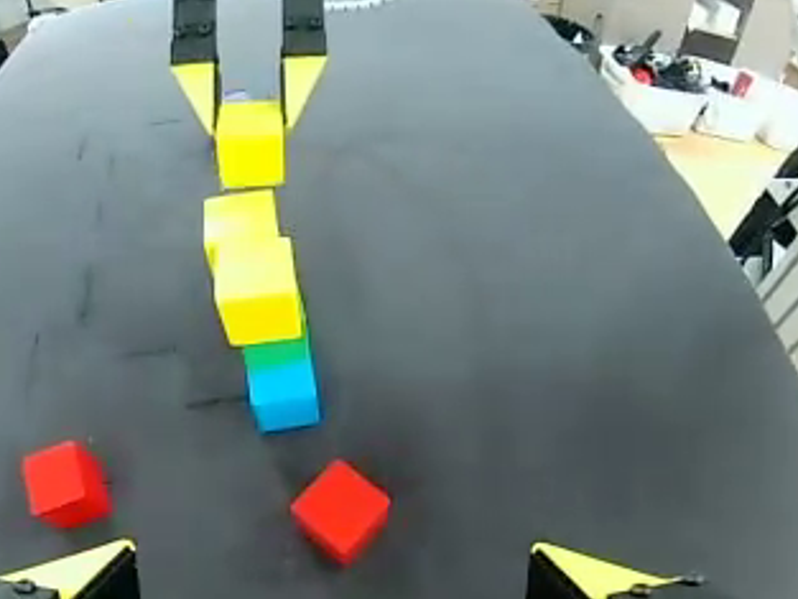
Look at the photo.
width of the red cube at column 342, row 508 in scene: 3.3 centimetres
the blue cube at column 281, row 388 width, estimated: 3.1 centimetres
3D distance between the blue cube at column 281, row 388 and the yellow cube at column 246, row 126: 12.2 centimetres
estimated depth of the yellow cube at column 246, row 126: 22.9 centimetres
